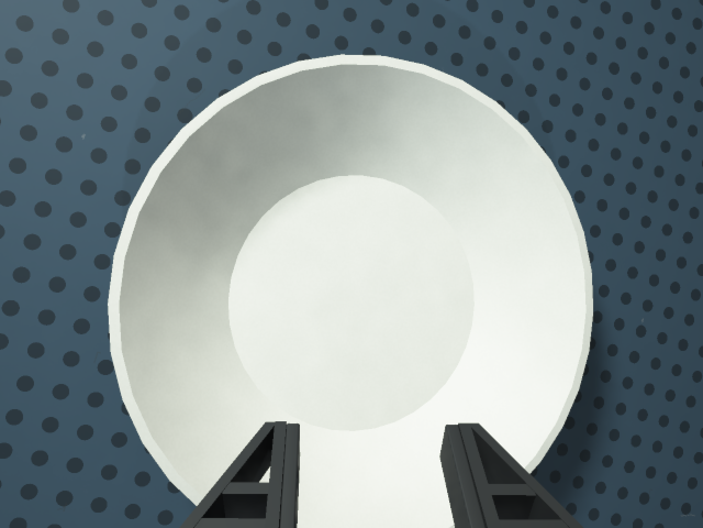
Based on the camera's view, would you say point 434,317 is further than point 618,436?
No

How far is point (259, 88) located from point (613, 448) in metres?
0.20

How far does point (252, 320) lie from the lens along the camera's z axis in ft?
0.62

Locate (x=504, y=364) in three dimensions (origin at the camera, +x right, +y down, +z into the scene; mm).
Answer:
(55, 37, 206)

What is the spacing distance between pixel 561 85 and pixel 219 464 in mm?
189

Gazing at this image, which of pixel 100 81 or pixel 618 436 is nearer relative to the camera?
pixel 100 81

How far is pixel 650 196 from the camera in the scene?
0.773 ft

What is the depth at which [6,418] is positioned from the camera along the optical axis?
171 mm

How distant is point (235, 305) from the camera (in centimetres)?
18.6

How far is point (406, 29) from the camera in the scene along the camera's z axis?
20.6 cm

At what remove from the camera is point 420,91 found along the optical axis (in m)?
0.19

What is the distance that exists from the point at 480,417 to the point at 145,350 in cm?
11.8

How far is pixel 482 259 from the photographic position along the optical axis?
8.20 inches

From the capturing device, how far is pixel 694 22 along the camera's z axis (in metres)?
0.24

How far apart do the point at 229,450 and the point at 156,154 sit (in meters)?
0.10

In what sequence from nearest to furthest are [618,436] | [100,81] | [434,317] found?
[100,81], [434,317], [618,436]

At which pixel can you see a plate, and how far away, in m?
[350, 287], 0.197 m

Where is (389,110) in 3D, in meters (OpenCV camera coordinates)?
(0.012, -0.051, 0.188)
